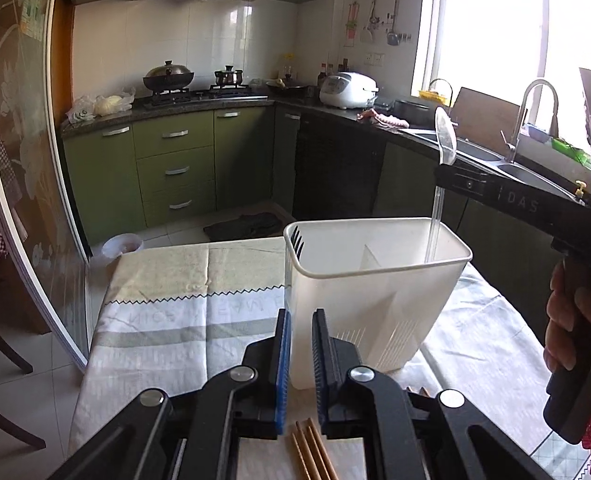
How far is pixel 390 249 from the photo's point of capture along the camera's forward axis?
0.246 meters

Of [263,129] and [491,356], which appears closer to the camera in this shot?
[491,356]

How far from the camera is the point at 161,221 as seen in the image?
5.485ft

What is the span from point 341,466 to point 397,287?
168mm

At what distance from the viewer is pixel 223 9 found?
5.157 feet

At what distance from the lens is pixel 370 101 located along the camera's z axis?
58.65 inches

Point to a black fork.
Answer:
[297,241]

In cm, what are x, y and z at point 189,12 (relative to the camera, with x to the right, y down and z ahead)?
(-74.9, -159.6, 146.0)

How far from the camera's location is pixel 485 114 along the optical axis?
1.110m

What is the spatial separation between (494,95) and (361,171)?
90.5 cm

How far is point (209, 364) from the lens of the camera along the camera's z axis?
27.8 centimetres

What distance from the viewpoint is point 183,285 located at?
377 mm

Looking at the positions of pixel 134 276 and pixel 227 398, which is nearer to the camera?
pixel 227 398

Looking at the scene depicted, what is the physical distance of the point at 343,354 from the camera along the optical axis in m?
0.094

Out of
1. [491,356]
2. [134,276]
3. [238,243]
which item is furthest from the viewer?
[238,243]

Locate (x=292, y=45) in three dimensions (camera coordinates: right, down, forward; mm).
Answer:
(-30, -1618, 2014)

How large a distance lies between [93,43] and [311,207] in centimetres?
185.9

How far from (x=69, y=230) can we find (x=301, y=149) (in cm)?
134.3
